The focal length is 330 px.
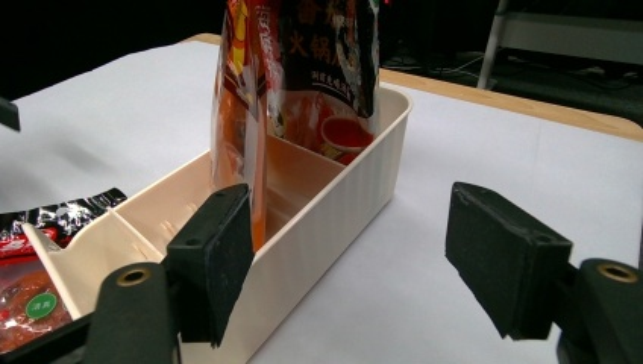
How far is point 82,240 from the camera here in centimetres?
21.6

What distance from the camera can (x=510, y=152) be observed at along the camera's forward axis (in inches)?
12.84

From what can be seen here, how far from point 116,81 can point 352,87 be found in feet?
1.654

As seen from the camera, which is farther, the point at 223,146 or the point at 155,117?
the point at 155,117

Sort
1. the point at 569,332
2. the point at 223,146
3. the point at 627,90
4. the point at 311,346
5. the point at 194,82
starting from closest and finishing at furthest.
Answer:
the point at 569,332 < the point at 223,146 < the point at 311,346 < the point at 194,82 < the point at 627,90

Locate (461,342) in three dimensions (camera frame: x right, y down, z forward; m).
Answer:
(0.086, 0.098, 0.201)

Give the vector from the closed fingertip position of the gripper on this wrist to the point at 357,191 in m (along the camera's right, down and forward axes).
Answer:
(0.014, 0.000, 0.101)

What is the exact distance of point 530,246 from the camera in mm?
66

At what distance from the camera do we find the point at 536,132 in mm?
347

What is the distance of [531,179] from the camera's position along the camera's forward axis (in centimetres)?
29.6

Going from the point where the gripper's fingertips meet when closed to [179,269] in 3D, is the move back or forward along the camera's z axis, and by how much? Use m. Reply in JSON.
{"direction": "back", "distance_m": 0.047}

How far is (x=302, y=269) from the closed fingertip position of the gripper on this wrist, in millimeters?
99

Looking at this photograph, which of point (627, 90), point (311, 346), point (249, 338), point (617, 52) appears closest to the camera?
point (249, 338)

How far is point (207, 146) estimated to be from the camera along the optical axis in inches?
14.89

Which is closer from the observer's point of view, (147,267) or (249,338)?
(147,267)

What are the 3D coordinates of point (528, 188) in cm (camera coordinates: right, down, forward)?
(18.3, 0.6, 28.9)

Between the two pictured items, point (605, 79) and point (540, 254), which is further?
point (605, 79)

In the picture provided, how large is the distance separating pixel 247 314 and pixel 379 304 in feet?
0.313

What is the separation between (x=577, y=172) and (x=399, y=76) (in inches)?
10.94

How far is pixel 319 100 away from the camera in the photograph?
23.9 centimetres

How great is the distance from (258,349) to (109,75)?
561 mm

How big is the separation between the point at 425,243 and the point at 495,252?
18.5 centimetres

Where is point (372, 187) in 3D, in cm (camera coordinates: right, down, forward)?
(3.6, 0.4, 23.3)

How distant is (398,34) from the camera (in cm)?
207.5

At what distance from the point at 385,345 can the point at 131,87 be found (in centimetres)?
52.7

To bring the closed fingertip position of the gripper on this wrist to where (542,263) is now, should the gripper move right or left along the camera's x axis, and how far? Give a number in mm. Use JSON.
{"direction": "right", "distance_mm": 35}

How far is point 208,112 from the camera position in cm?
43.6
